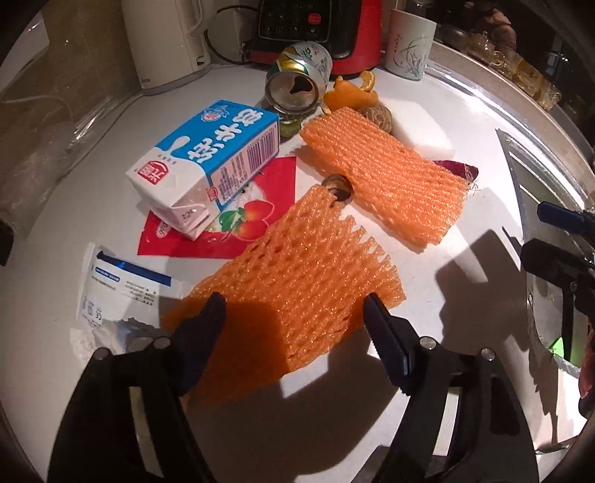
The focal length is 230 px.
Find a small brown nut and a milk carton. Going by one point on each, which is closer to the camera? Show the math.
Small brown nut: pixel (338, 186), depth ≈ 15.2 cm
Milk carton: pixel (208, 164), depth ≈ 12.7 cm
Depths: 12.7 < 15.2
Answer: milk carton
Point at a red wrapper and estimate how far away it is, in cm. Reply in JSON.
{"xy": [257, 219], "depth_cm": 15.5}
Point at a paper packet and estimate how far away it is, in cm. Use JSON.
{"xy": [119, 286], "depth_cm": 12.4}
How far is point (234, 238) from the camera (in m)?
0.149
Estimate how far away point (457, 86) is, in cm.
30.9
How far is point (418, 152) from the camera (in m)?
0.179
